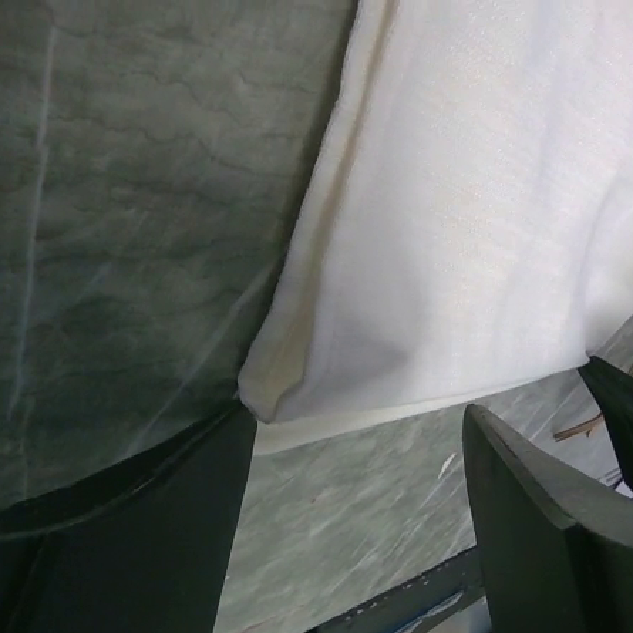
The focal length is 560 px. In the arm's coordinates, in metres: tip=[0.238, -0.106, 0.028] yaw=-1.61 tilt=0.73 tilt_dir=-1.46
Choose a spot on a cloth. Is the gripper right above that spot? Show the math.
Cloth: pixel (528, 155)
Where the gripper would land: (327, 385)
Offset right in the image ≈ 0.076 m
Offset up in the image ≈ 0.044 m
Image right, in the arm's axes = (cos(yaw), sin(yaw)) = (cos(-1.61), sin(-1.61)) = (-0.039, -0.999)
Image up, in the arm's axes = (-sin(yaw), cos(yaw)) = (0.999, -0.039)
Move = offset right * image right + offset up * image up = 0.076 * (-0.039, -0.999) + 0.044 * (0.999, -0.039) = (0.041, -0.078) m
Goal = tip + move = (0.238, -0.106) + (0.041, -0.078) = (0.279, -0.184) m
Length of the move = sqrt(0.041^2 + (-0.078)^2) = 0.088 m
Lined up (within 0.02 m)? 0.088 >= 0.02, so no
